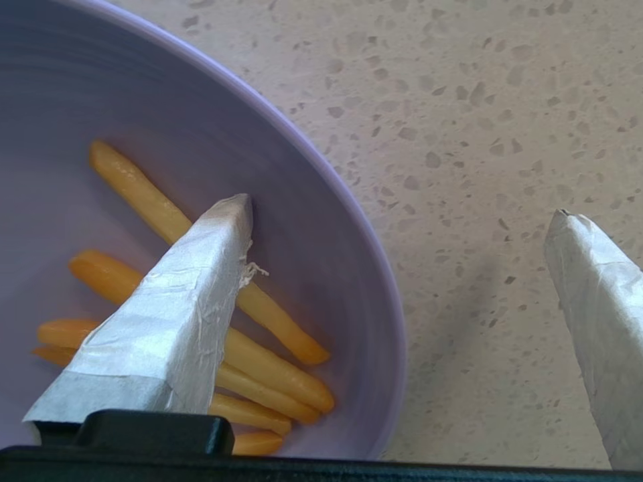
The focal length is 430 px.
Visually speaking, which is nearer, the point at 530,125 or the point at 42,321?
the point at 530,125

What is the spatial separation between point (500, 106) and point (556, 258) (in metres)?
0.045

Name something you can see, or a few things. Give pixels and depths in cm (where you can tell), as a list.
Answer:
- plate (357,221)
- tabletop (531,100): 11.7 cm

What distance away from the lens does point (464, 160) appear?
4.94 inches

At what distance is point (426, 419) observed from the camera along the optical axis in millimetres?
173

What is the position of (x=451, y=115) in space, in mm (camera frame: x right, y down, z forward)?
(37, -36, 120)

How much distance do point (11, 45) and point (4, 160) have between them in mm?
34

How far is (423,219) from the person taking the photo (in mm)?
134

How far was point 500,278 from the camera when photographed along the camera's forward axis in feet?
0.469

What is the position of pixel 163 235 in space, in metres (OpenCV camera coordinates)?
(-0.047, -0.002, 0.134)

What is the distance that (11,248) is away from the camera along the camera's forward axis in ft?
0.477

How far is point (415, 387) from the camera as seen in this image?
0.542ft

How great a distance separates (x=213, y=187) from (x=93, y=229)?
0.042 metres

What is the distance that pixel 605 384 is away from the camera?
0.086 meters

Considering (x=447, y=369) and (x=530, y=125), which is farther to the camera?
(x=447, y=369)

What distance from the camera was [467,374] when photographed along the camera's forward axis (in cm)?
16.2

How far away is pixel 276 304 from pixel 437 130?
0.246 ft
